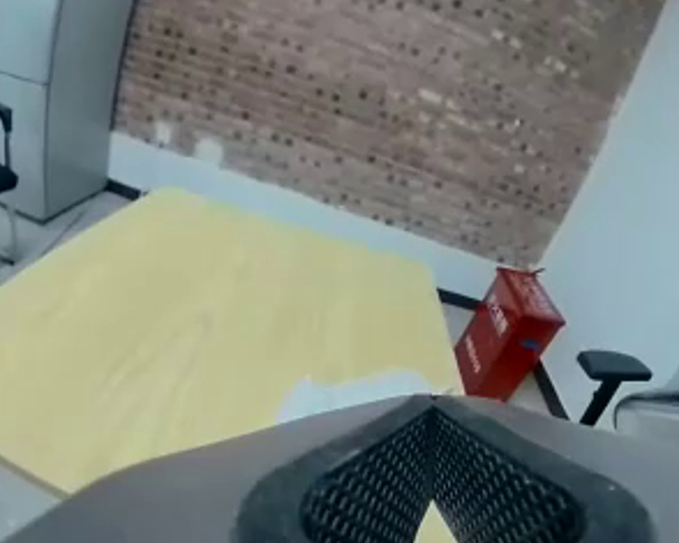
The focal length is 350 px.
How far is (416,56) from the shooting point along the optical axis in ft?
4.56

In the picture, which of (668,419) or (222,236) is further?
(222,236)

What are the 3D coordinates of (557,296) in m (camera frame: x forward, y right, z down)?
(1.581, 1.115, 0.160)

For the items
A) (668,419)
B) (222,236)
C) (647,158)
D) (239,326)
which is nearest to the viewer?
(668,419)

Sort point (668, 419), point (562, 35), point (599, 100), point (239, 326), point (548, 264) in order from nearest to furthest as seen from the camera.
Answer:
point (668, 419)
point (239, 326)
point (562, 35)
point (599, 100)
point (548, 264)

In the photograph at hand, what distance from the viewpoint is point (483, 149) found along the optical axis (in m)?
1.56

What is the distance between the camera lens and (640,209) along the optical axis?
1.10m

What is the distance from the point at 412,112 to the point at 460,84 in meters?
0.27

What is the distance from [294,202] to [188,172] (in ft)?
1.99

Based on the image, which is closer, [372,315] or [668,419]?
[668,419]

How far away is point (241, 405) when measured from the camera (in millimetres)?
351

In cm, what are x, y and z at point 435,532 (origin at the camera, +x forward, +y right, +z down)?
(27.6, 7.4, 24.0)

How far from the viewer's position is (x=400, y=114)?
5.050 ft

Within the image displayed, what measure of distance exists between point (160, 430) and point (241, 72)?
5.511 feet

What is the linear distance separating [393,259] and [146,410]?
508mm

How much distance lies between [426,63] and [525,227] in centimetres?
103.8

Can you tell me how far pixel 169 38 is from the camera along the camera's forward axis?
4.909 feet

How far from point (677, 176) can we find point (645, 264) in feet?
1.26

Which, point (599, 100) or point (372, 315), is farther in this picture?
point (599, 100)

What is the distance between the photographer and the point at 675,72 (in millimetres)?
927

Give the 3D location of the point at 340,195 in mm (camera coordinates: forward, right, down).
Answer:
(1788, -1, -392)

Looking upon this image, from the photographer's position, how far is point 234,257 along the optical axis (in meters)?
0.56

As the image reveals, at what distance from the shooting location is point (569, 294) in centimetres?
148.9
